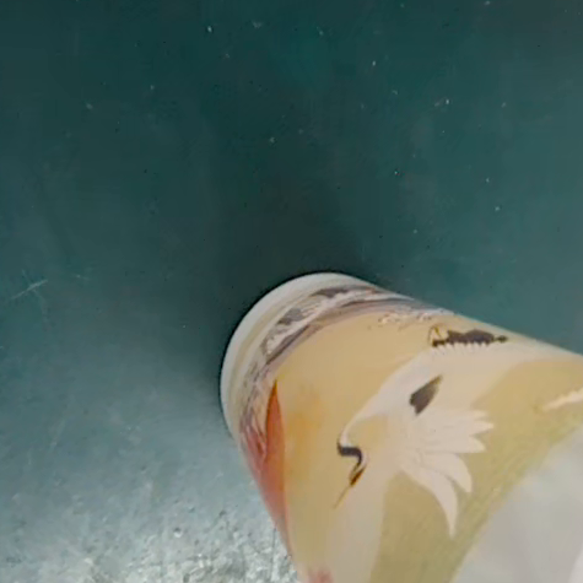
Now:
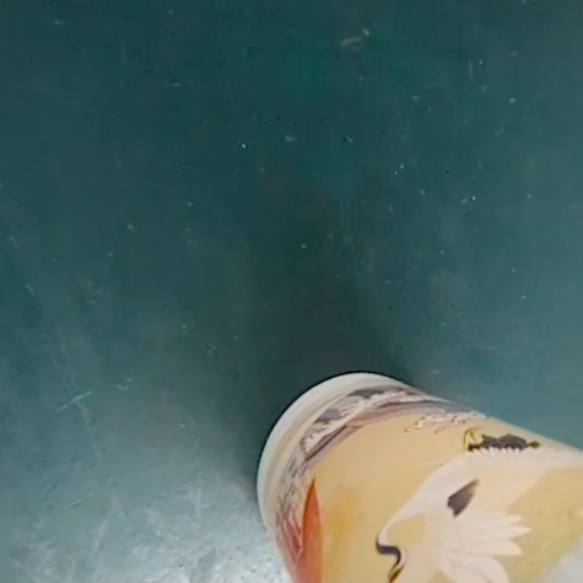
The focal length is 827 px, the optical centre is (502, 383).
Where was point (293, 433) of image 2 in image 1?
[256, 335]
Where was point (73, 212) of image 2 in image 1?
[28, 88]
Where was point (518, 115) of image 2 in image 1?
[493, 19]
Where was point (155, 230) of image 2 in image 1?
[116, 112]
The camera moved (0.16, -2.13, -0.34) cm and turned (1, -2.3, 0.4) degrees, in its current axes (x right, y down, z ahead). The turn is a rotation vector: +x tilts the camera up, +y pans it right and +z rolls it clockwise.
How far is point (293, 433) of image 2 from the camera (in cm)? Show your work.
Match in image 1: (256, 335)
Lens distortion: small
Without the rotation = (256, 335) rotated by (-1, 2.3, -0.4) degrees = (292, 352)
Shift in y = 352 − 433 = -81 px
Pixels from centre = 352 − 383 = -31 px
Depth = (focal length × move down − pixels from centre × move ahead) ÷ shift = (827 × (-2.13) − (-31) × (-0.34)) ÷ (-81) = (-1761.51 − 10.54) ÷ (-81) = -1772.05 ÷ (-81) = 21.9 cm
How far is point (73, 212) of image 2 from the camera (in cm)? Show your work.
Match in image 1: (28, 88)
Lens distortion: small, but non-square pixels can throw off triangulation
Estimated depth ≈ 20.0 cm
